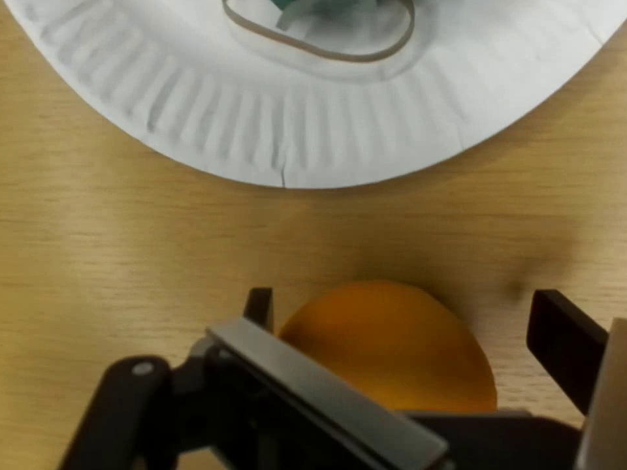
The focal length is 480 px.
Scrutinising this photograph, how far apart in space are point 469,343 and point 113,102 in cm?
14.7

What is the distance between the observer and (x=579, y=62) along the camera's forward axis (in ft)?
0.466

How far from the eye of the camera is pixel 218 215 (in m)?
0.192

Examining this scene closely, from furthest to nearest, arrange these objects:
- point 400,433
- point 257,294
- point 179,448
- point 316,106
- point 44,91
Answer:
point 44,91
point 316,106
point 257,294
point 179,448
point 400,433

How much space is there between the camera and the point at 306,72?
16.7 centimetres

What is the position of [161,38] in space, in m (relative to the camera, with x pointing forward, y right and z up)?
(0.173, -0.055, 0.071)

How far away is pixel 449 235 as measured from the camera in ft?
0.575

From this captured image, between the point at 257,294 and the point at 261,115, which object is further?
the point at 261,115

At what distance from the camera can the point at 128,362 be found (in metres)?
0.102

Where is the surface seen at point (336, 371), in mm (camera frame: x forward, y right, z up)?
(141, 7, -40)

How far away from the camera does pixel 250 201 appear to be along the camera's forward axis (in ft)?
0.616

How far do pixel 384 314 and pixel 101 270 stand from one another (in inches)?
5.14

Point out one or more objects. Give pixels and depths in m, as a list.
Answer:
- table (108, 215): 0.203 m

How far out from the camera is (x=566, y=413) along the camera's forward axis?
18.4cm

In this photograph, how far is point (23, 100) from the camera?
0.197 meters

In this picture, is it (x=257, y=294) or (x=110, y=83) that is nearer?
(x=257, y=294)

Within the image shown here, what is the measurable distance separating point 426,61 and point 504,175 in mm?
47

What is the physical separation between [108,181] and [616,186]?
0.625ft
